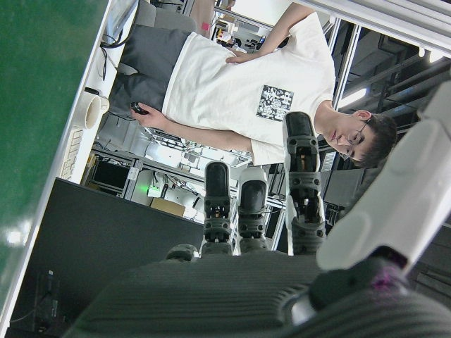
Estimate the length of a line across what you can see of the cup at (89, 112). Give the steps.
Physical size ≈ 8.6 cm
Edges: (84, 128), (96, 95)
Size in the image = sqrt((96 - 84)^2 + (128 - 95)^2) = 35 px
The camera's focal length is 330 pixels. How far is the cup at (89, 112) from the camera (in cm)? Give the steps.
Depth = focal length * physical size / size in the image = 330 * 8.6 / 35 = 81.1 cm
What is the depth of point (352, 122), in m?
1.153
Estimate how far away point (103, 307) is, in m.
0.078
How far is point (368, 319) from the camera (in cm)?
6.1
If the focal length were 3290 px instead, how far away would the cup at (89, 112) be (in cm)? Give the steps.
Depth = focal length * physical size / size in the image = 3290 * 8.6 / 35 = 808.4 cm
